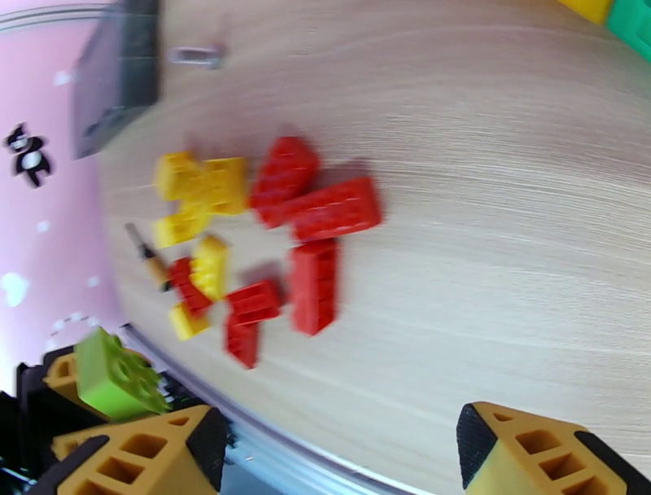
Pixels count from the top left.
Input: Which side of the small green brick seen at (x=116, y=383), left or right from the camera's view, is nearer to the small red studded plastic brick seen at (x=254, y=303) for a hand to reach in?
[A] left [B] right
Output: B
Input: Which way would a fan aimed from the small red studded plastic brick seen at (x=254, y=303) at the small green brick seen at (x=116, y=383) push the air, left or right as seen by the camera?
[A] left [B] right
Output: A
